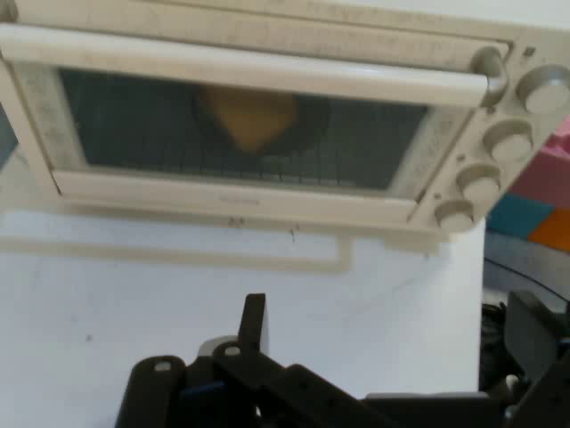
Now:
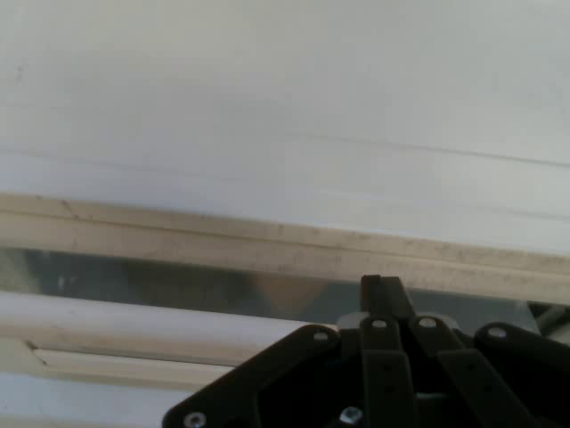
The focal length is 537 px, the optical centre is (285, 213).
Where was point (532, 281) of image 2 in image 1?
[395, 39]
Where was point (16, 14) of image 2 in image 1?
out of view
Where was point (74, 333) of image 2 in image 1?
[94, 53]
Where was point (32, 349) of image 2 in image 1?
[52, 166]
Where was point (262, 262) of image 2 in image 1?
[216, 32]
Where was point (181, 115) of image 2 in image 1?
out of view
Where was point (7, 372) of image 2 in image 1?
[28, 208]
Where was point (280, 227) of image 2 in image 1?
out of view
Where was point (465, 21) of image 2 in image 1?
out of view
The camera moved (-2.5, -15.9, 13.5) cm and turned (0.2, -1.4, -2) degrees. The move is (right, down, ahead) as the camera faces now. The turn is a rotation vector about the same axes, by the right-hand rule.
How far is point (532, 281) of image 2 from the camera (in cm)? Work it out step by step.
In image 1: (395, 39)
Lens distortion: small
Corrected for the turn = (395, 39) rotated by (-0.2, 1.4, 2) degrees = (415, 44)
Disparity in y = 44 − 281 = -237 px
Pixels from centre = 44 − 213 = -169 px
Depth = (focal length × move down − pixels from centre × move ahead) / disparity = (537 × (-15.9) − (-169) × 13.5) / (-237) = (-8538.3 − (-2281.5)) / (-237) = -6256.8 / (-237) = 26.4 cm
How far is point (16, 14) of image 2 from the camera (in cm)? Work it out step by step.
In image 1: out of view, so can't triangulate
Depth ≈ 28.7 cm
